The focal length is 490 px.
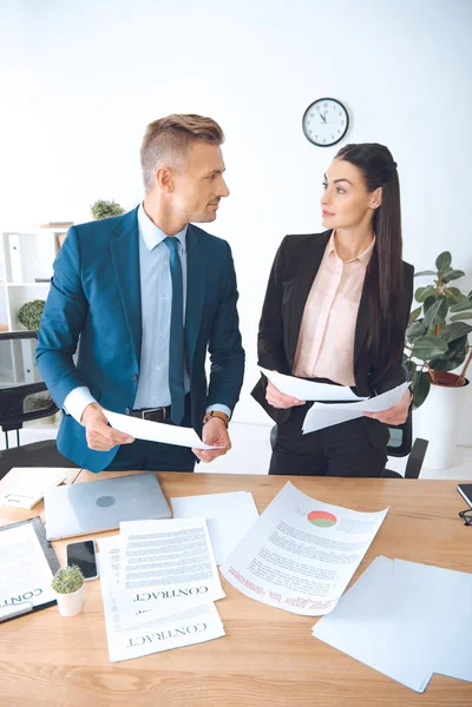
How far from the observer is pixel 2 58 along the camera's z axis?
3.88 metres

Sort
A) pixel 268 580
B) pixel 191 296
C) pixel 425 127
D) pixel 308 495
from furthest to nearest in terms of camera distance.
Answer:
pixel 425 127 > pixel 191 296 > pixel 308 495 > pixel 268 580

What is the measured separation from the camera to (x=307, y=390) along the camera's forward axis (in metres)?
1.23

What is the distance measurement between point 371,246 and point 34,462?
1.52 metres

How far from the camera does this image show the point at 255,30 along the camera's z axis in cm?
352

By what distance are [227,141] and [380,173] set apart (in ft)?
8.17

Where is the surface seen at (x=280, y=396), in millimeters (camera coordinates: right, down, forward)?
(127, 123, 1400)

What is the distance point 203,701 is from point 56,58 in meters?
4.43

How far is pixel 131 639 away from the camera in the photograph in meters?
0.80

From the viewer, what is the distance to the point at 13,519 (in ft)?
3.68

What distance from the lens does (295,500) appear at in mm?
1206

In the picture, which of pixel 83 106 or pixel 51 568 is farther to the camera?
pixel 83 106

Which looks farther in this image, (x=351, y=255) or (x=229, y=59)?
(x=229, y=59)

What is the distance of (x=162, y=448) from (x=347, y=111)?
3.01 m

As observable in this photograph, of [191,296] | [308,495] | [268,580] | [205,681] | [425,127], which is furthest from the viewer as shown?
[425,127]

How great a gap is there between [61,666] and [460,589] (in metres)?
0.72

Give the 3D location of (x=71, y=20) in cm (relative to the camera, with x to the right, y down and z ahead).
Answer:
(-126, -256, 375)

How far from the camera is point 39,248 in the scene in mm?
3863

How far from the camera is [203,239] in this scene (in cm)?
160

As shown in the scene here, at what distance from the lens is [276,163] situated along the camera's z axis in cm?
371

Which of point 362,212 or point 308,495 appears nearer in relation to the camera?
point 308,495

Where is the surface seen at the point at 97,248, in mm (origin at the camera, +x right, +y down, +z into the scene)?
(-396, -302, 1397)

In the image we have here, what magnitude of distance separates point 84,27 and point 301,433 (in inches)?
148
